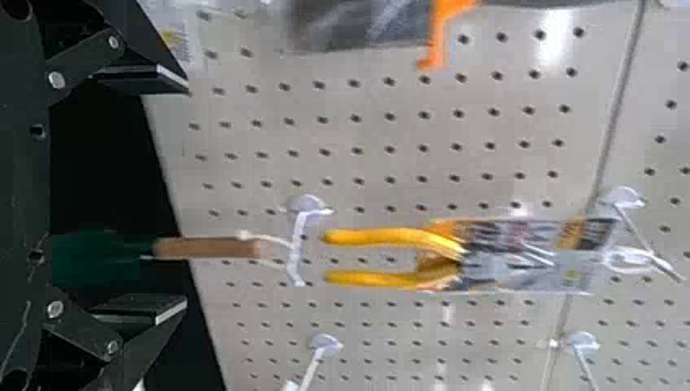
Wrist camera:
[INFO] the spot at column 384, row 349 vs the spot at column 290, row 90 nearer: the spot at column 290, row 90
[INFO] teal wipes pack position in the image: can't see any teal wipes pack
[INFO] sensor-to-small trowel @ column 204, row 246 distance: 27.9 centimeters
